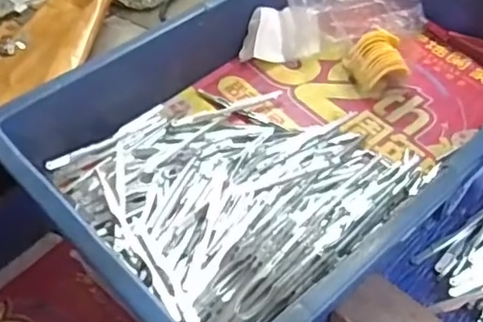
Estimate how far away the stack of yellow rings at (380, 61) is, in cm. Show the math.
Endpoints: (366, 32), (385, 90)
Real size ≈ 5.8 cm
Apparent size = √((385 − 366)² + (90 − 32)²) = 61 px
Focal length ≈ 580 px
Distance = focal length × real size / apparent size = 580 × 5.8 / 61 = 55.1 cm
